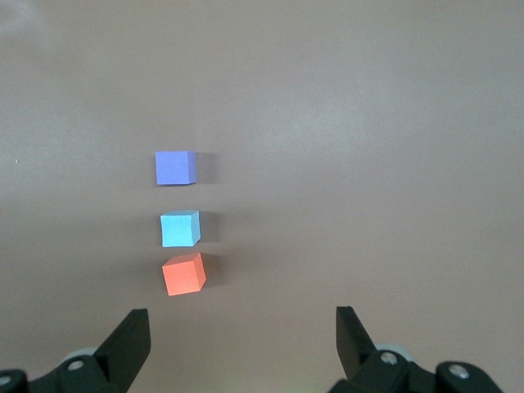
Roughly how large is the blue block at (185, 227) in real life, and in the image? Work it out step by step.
Actual size ≈ 7.1 cm
Opposite edges: (162, 229), (199, 227)
Size in pixels = sqrt((199 - 162)^2 + (229 - 227)^2) = 37 px
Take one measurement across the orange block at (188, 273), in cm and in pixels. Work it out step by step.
Actual size ≈ 7.9 cm
Opposite edges: (165, 278), (204, 270)
Size in pixels = sqrt((204 - 165)^2 + (278 - 270)^2) = 40 px
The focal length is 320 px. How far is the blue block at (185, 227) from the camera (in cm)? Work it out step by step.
Distance = focal length * actual size / size in pixels = 320 * 7.1 / 37 = 61.4 cm
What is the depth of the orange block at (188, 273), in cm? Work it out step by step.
Distance = focal length * actual size / size in pixels = 320 * 7.9 / 40 = 63.2 cm
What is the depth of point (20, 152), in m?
0.640
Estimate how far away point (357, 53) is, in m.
0.606
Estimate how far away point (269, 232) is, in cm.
65.4
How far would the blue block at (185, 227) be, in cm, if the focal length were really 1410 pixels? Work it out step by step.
Distance = focal length * actual size / size in pixels = 1410 * 7.1 / 37 = 270.6 cm
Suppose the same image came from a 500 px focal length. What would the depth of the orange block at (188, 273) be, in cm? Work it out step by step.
Distance = focal length * actual size / size in pixels = 500 * 7.9 / 40 = 98.8 cm
